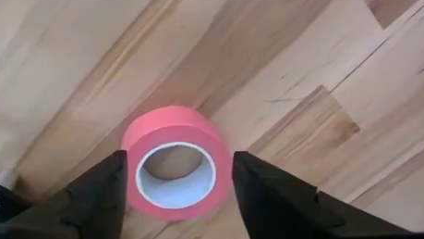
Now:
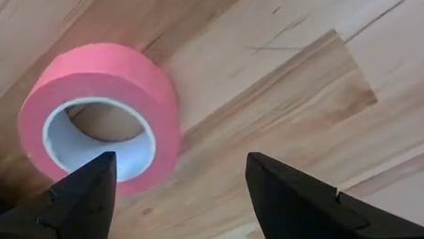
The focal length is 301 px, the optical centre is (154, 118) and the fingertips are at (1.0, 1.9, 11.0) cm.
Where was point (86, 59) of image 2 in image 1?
[160, 118]
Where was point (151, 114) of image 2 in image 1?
[213, 150]
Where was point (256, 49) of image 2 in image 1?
[272, 102]
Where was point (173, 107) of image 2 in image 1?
[224, 144]
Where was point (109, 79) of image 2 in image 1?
[179, 128]
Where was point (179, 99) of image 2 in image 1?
[225, 140]
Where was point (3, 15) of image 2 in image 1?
[102, 92]
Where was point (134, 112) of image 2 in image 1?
[203, 150]
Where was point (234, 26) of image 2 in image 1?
[257, 88]
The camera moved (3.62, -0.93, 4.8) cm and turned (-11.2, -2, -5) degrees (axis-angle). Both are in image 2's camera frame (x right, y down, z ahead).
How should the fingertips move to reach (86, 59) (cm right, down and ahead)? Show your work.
Same point in image 1: (160, 118)
Lens distortion: small
Without the rotation = (160, 118) rotated by (11.2, 2, 5) degrees = (173, 59)
Disparity in x = 173 - 86 = 87 px
Pixels from centre = 173 - 154 = 19 px
Depth = (focal length * move right - pixels from centre * move ahead) / disparity = (301 * 3.62 - 19 * 4.8) / 87 = (1089.62 - 91.2) / 87 = 998.42 / 87 = 11.5 cm
Right of the camera = (x - centre x) * depth / focal length = (86 - 154) * 11.5 / 301 = -2.6 cm
Down from the camera = (y - centre y) * depth / focal length = (59 - 118) * 11.5 / 301 = -2.3 cm
Offset = (right, down, depth) - fingertips = (-2.6, -2.3, 11.5) - (1.0, 1.9, 11.0) = (-3.6, -4.2, 0.5) cm
Would closing now pinch that exact spot? no
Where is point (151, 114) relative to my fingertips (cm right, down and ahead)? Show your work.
Same point in image 1: (213, 150)
Lens distortion: small
Without the rotation = (213, 150) rotated by (11.2, 2, 5) degrees = (223, 97)
Disparity in x = 223 - 151 = 72 px
Pixels from centre = 223 - 154 = 69 px
Depth = (focal length * move right - pixels from centre * move ahead) / disparity = (301 * 3.62 - 69 * 4.8) / 72 = (1089.62 - 331.2) / 72 = 758.42 / 72 = 10.5 cm
Right of the camera = (x - centre x) * depth / focal length = (151 - 154) * 10.5 / 301 = -0.1 cm
Down from the camera = (y - centre y) * depth / focal length = (114 - 118) * 10.5 / 301 = -0.1 cm
Offset = (right, down, depth) - fingertips = (-0.1, -0.1, 10.5) - (1.0, 1.9, 11.0) = (-1.1, -2.0, -0.5) cm
Would closing now pinch that exact spot? no
